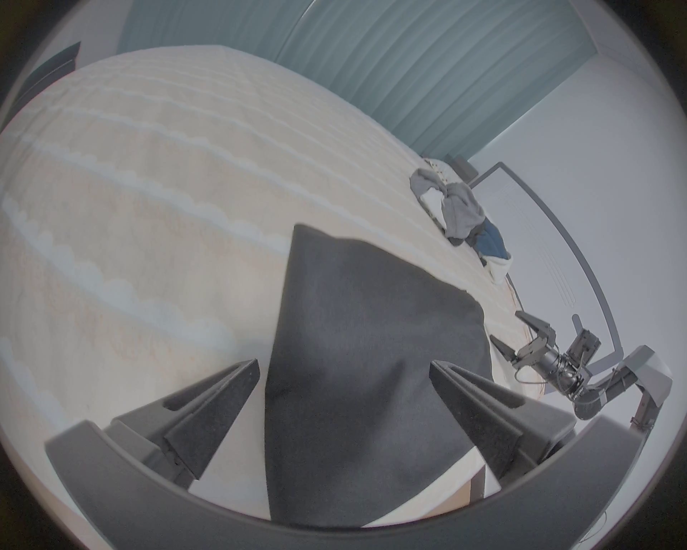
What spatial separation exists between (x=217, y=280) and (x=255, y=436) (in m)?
0.087

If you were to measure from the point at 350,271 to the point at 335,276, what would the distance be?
0.052 ft

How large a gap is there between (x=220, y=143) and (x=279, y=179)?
0.079 metres

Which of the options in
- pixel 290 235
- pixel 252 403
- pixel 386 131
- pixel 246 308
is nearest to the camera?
pixel 252 403

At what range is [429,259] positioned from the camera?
28.1cm

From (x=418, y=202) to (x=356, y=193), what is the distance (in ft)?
0.791

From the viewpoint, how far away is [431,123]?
3.652ft

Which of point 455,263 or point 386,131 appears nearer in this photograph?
point 455,263

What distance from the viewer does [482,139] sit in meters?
1.129

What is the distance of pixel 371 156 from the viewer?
38.7 cm

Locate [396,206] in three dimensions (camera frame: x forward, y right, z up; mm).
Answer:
(306, 94, 119)

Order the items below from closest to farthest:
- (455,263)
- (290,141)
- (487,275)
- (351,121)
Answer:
(290,141) < (455,263) < (351,121) < (487,275)

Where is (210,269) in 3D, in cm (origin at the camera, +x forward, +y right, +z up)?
(9.7, -7.9, 0.3)

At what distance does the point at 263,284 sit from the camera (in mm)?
114

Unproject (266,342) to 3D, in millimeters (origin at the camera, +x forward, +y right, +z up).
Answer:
(97, -43, -38)

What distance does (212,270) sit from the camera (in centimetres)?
9.8

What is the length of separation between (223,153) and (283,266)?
0.448 feet

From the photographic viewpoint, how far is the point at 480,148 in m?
1.213

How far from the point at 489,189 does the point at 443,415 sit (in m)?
1.551

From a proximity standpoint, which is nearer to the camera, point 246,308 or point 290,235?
point 246,308

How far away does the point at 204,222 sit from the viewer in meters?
0.106

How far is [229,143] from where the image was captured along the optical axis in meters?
0.153

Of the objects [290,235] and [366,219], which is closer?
[290,235]
